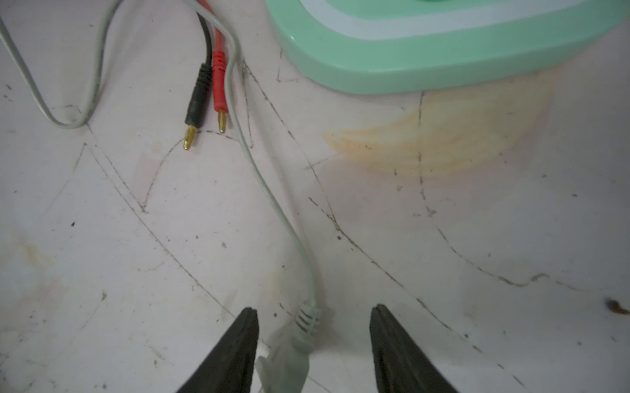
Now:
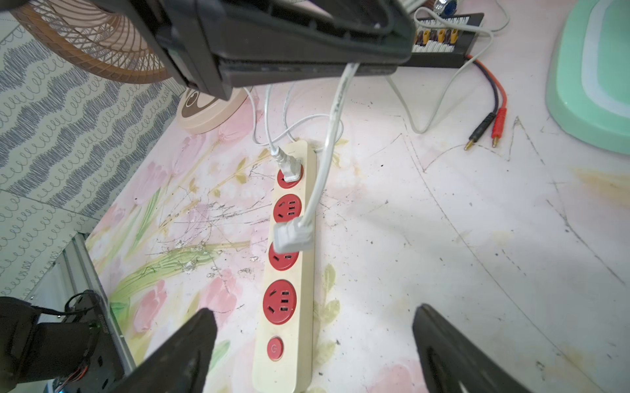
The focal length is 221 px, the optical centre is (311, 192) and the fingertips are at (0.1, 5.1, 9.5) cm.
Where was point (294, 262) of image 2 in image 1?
out of view
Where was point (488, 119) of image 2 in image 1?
[201, 79]
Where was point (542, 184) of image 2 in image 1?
[298, 173]
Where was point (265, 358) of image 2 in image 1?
out of view
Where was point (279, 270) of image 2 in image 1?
out of view
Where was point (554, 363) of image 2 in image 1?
out of view
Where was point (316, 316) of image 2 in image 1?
out of view
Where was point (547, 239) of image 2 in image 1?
[322, 261]
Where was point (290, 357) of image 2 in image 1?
out of view
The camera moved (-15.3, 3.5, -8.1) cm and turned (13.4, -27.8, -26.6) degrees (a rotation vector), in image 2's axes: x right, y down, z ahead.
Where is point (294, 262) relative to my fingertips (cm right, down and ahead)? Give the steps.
In image 1: out of view, so can't triangulate
Depth by eye ≈ 22.5 cm
Right of the camera ≈ -1.8 cm
Down from the camera ≈ 6.7 cm
From the fingertips = (right, down, depth) - fingertips = (-1.8, 6.7, 22.5) - (0.1, 5.1, 9.5) = (-1.9, 1.6, 13.0) cm
If I closed now, would that point be between the fingertips? no
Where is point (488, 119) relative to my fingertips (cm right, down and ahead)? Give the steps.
In image 1: (201, 79)
Lens distortion: small
Without the rotation = (201, 79) rotated by (-13.4, 27.8, 26.6) degrees = (358, 134)
Parallax in x = 358 - 488 = -130 px
Pixels from centre = 358 - 311 = 47 px
Depth = (focal length · move right - pixels from centre · move ahead) / parallax = (221 · (-15.3) - 47 · (-8.1)) / (-130) = (-3381.3 - (-380.7)) / (-130) = -3000.6 / (-130) = 23.1 cm
Right of the camera ≈ 18.5 cm
Down from the camera ≈ -7.1 cm
From the fingertips = (right, down, depth) - fingertips = (18.5, -7.1, 23.1) - (0.1, 5.1, 9.5) = (18.4, -12.2, 13.6) cm
If I closed now, would that point be between the fingertips? no
